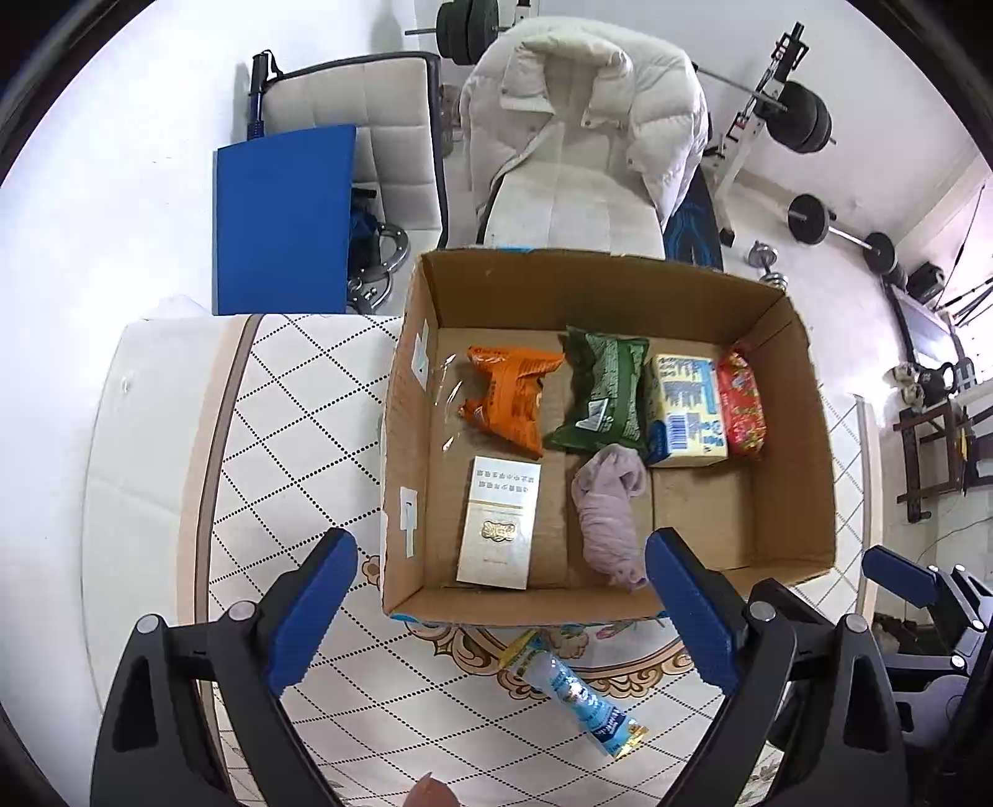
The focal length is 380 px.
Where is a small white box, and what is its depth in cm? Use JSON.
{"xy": [494, 556], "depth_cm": 29.3}
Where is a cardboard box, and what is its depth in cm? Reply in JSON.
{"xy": [760, 519], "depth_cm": 30.8}
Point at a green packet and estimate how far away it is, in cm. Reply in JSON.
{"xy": [605, 362], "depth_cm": 31.6}
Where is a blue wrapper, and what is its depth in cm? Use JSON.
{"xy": [529, 660], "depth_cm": 27.5}
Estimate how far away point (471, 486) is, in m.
0.312
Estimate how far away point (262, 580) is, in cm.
30.3
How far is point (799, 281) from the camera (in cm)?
132.7
